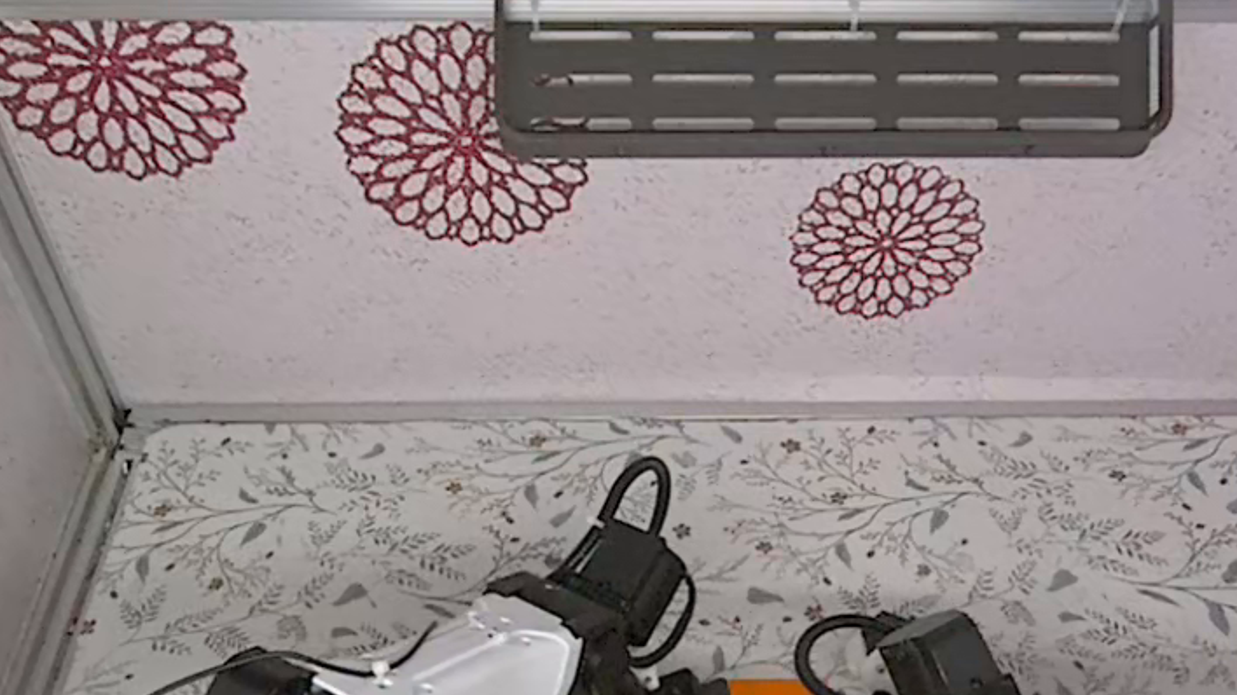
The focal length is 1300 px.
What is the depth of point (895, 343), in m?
1.24
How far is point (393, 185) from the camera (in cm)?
109.8
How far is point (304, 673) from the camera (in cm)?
57.0
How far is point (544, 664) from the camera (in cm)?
70.3
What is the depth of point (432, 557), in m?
1.13
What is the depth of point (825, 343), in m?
1.24
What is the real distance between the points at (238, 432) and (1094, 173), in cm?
80.5
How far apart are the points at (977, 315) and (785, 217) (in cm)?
21.5
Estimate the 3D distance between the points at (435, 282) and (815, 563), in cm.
42.4
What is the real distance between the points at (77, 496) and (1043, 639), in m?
0.90
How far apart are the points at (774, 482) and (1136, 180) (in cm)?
40.2
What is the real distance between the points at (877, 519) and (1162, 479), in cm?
27.2
